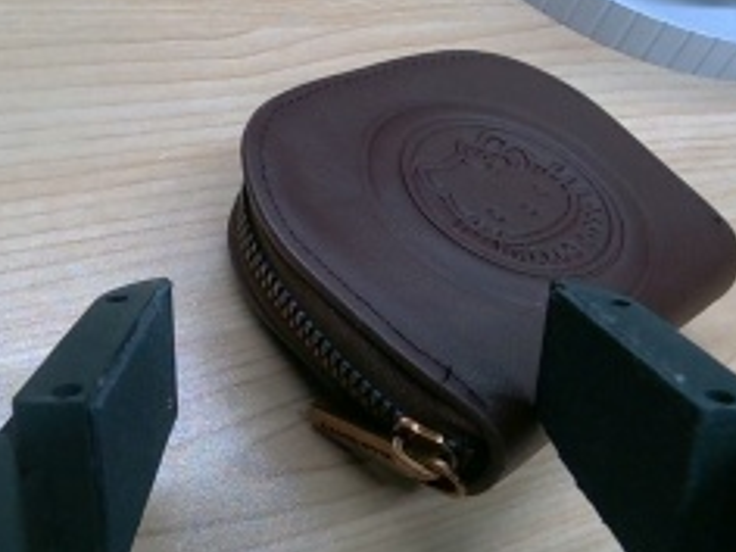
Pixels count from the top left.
Pixel (556, 88) is how far from the camera? Round it. Write numbers in words.
Answer:
eighteen centimetres
Which is at less depth: pixel (506, 438) or pixel (581, 531)?
Answer:
pixel (506, 438)
Seen from the camera, which is farther off, pixel (513, 51) or pixel (488, 294)?
Answer:
pixel (513, 51)
How far from the camera would you say pixel (491, 385) is? Round it. Write numbers in words.
Answer:
twelve centimetres
Checking: how far is pixel (276, 419) from my camera right now? Round it. Write numbers in words.
Answer:
thirteen centimetres
What is the Euclidean distance between pixel (506, 438) and pixel (581, 531)? Round it. Write numbers in words.
Answer:
four centimetres
